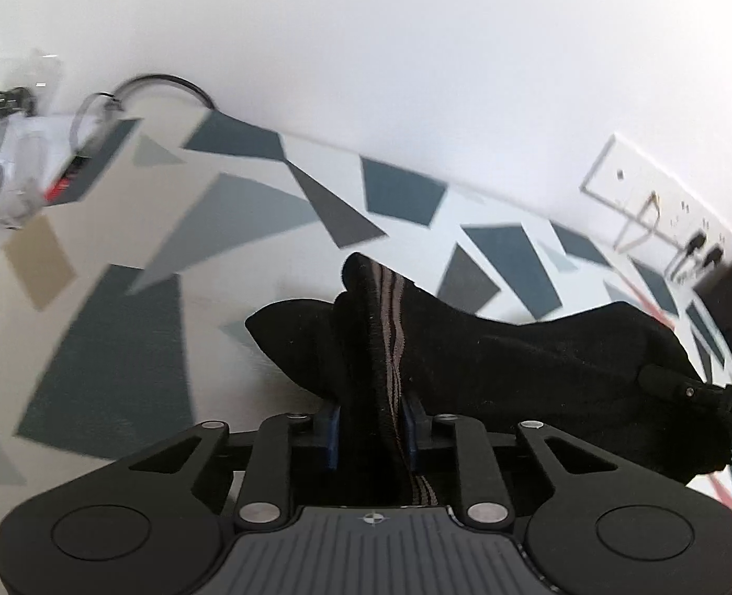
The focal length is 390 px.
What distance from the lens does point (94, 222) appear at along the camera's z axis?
246 mm

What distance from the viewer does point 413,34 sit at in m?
0.34

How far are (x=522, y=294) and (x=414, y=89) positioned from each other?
0.809ft

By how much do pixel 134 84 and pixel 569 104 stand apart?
0.51 metres

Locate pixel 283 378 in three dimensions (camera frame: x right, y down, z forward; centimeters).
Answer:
(-4.5, 4.4, 21.0)

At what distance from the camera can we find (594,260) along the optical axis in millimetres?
459

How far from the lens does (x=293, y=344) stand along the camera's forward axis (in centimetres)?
16.6

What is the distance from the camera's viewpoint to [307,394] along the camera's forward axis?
20.7cm

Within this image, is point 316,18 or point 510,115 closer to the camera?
point 316,18

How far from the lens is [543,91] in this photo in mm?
377

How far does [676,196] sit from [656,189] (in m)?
0.05

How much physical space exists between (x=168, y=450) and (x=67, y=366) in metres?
0.15

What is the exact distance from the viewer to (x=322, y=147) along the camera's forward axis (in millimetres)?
412

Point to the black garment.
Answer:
(502, 364)

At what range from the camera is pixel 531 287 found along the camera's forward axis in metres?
0.35

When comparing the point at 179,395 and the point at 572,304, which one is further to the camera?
the point at 572,304

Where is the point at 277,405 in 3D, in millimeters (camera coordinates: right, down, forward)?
(-46, 57, 197)

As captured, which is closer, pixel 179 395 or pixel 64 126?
pixel 179 395
